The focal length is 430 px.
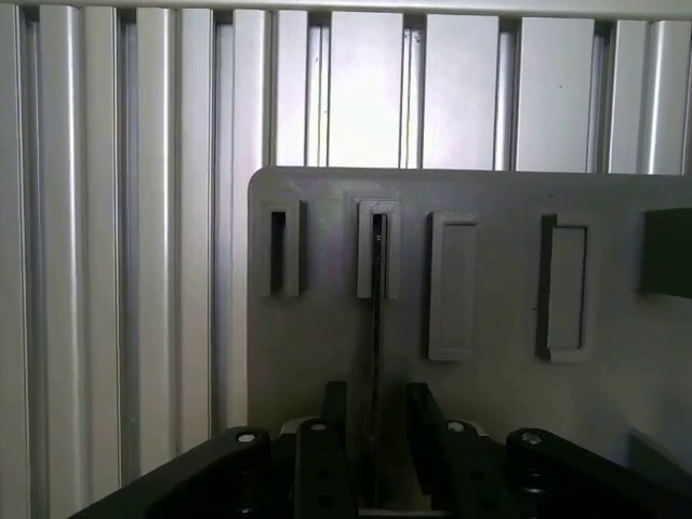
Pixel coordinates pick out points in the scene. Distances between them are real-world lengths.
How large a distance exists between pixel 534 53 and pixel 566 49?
1.3 centimetres

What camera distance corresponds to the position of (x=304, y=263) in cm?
17.3

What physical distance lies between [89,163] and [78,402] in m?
0.104

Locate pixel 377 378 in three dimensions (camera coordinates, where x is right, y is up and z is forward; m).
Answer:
(0.013, -0.047, 0.175)

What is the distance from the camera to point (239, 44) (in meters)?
0.177

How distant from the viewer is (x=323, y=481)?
0.082 metres

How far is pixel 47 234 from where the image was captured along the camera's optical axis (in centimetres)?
18.1

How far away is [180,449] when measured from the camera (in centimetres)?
18.5

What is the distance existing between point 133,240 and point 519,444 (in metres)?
0.165

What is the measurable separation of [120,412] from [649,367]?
0.741ft

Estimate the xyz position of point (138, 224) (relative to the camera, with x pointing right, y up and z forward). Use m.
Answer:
(-0.088, 0.017, 0.180)

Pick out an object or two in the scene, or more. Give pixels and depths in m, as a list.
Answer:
- grey holder tray [314,345]: 0.175 m

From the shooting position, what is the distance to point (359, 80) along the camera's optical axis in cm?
17.7

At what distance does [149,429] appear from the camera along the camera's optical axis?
0.604ft

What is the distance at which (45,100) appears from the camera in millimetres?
178
